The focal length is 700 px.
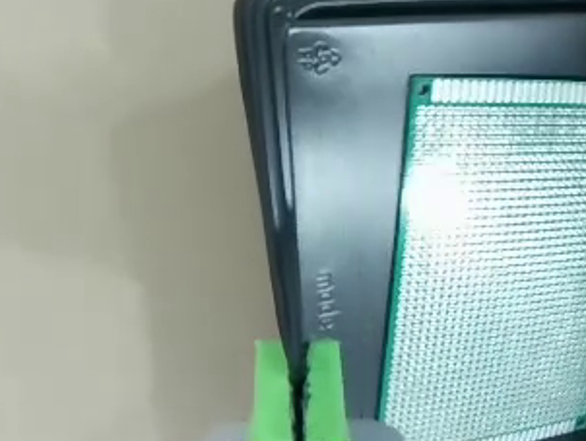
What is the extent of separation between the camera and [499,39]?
0.499 ft

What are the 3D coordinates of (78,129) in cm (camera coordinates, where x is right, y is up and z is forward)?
(-5.7, 2.3, 17.7)

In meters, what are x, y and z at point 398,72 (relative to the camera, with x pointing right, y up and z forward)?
(0.023, 0.032, 0.151)

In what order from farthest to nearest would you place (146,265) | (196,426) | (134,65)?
(196,426), (146,265), (134,65)

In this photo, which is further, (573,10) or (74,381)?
(74,381)

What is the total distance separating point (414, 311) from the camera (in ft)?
0.578

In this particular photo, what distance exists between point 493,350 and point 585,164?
5.6 centimetres

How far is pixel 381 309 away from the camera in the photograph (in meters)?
0.174

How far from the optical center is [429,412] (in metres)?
0.189

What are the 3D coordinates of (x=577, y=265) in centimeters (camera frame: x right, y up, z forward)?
(7.7, -1.3, 17.9)

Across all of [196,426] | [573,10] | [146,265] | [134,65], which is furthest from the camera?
[196,426]

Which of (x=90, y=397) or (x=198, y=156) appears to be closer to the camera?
(x=198, y=156)

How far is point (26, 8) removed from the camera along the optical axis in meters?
0.165

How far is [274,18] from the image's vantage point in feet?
0.383

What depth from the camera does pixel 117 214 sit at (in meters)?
0.187

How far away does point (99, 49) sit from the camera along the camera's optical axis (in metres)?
0.170

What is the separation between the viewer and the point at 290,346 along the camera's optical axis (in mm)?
141

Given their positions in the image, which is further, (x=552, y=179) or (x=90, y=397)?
(x=90, y=397)

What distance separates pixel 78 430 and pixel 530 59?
0.173 meters

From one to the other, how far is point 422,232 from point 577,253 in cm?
4.7

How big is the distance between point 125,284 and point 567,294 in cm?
12.3

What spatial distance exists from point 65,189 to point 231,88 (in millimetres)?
53

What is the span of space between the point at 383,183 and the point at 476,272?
37 millimetres
